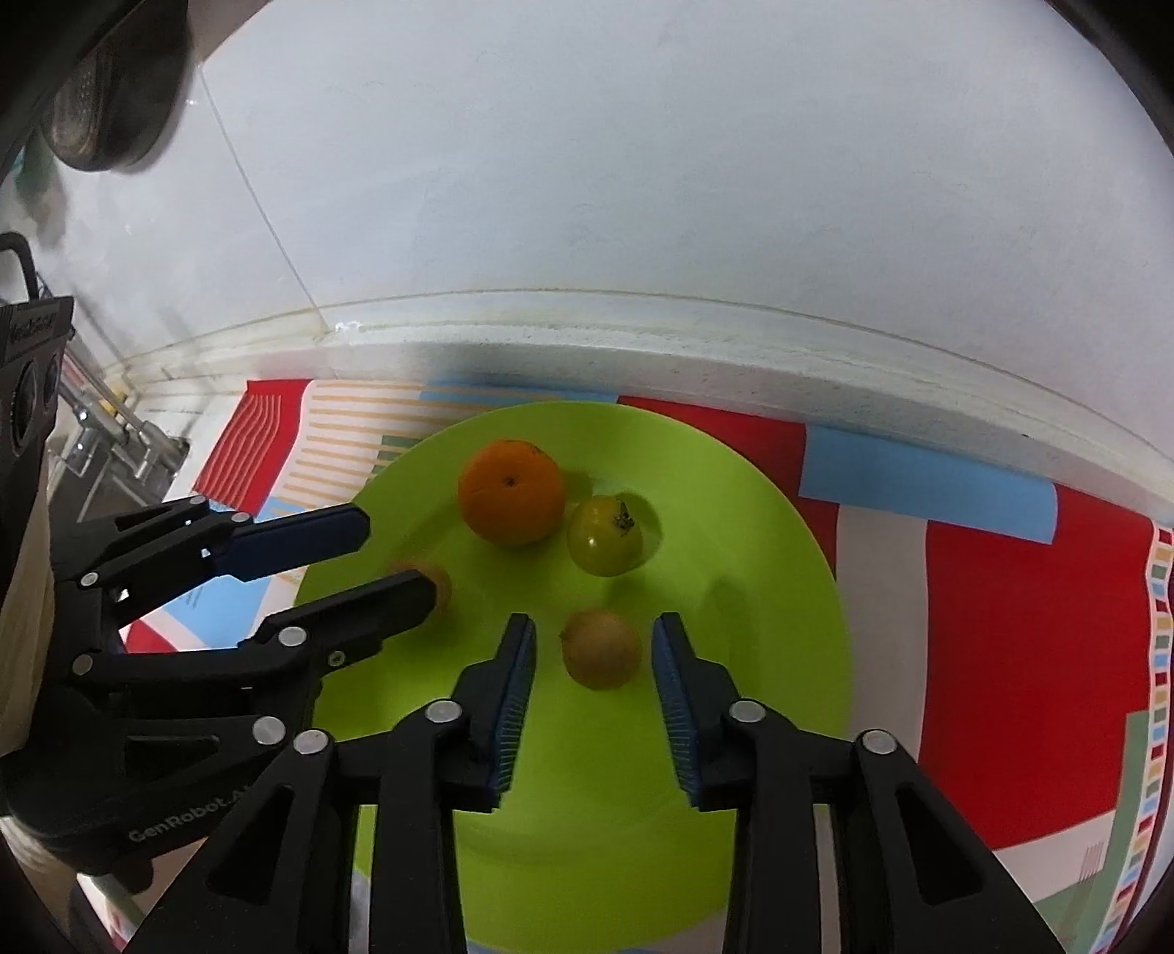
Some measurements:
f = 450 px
Which is narrower when measured in real life, the green tomato-like fruit @ (605, 541) or the large orange @ (511, 494)? green tomato-like fruit
To get to the green plate @ (593, 856), what vertical direction in the photo does the large orange @ (511, 494) need to move in? down
For the green tomato-like fruit @ (605, 541) to reach the location of the green plate @ (593, 856), what distances along the camera's left/right, up/down and forward/back are needed? Give it in centimetres. Count right and up and forward as positive. (-0.4, -10.2, -3.8)
